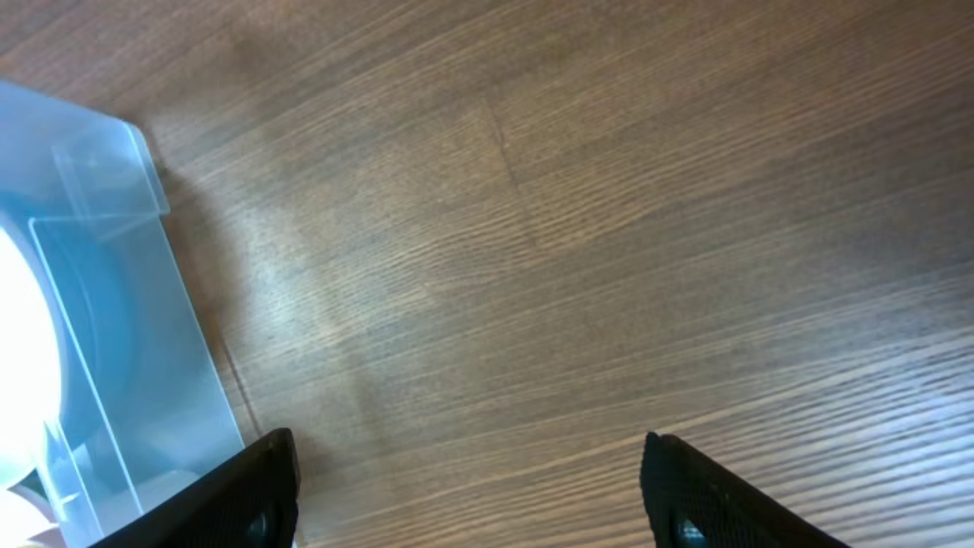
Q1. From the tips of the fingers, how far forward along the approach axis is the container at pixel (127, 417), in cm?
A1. 12.4 centimetres.

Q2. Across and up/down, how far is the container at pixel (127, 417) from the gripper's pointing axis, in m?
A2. Left 0.183 metres; down 0.101 metres.

